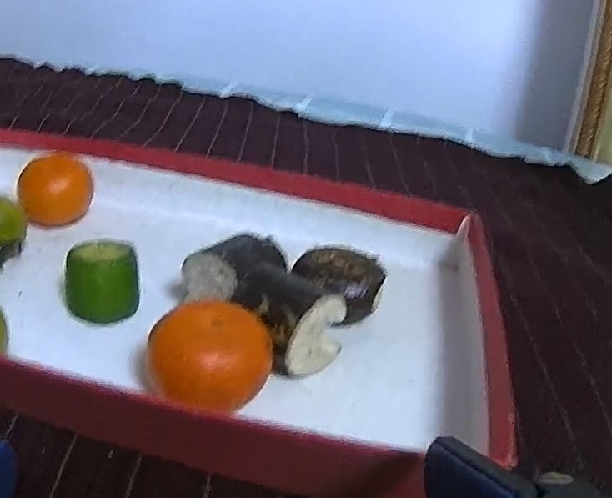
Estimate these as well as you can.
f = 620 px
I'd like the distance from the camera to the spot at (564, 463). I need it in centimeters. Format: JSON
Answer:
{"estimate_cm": 21.1}
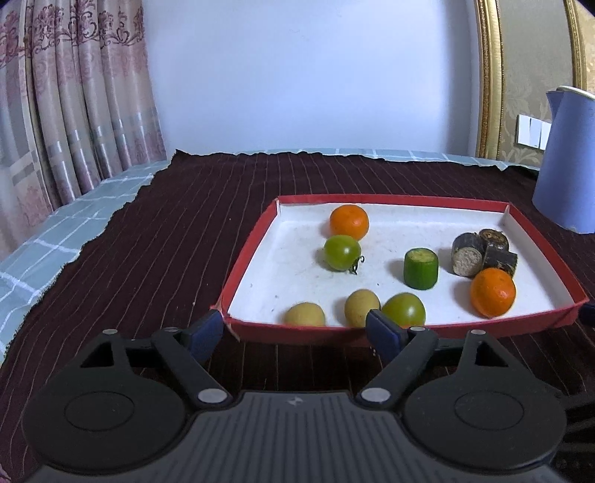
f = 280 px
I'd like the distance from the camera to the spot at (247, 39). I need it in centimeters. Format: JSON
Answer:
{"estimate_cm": 74.4}
